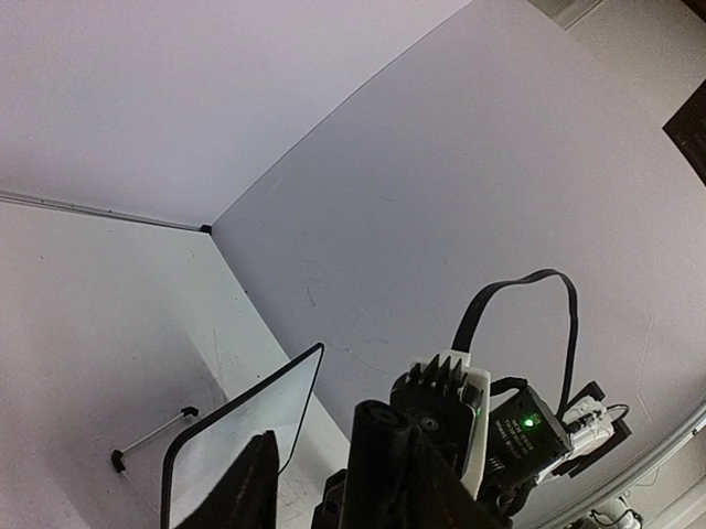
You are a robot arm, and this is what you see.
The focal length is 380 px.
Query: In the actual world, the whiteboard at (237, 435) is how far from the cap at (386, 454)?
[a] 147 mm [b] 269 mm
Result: [b]
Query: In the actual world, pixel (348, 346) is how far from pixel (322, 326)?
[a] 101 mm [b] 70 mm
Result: [b]
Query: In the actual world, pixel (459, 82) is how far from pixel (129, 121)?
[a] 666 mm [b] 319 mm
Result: [a]
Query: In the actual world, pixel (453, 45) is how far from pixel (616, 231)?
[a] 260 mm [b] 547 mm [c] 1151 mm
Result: [b]
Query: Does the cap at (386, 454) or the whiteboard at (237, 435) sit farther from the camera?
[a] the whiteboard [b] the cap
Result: [a]
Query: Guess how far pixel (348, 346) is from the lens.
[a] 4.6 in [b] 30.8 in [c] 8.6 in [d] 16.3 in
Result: [b]
